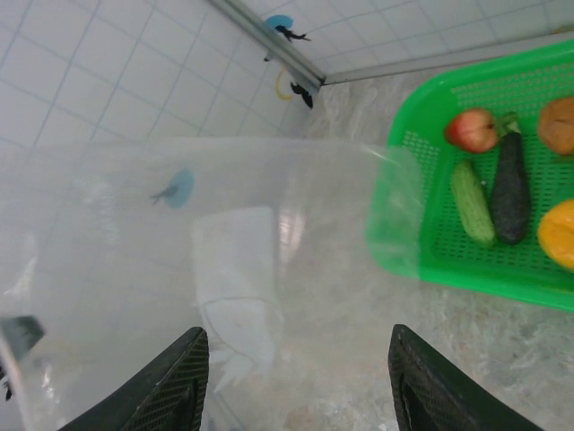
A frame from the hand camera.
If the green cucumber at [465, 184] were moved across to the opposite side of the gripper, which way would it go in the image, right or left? Left
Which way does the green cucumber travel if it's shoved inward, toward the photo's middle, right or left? Left
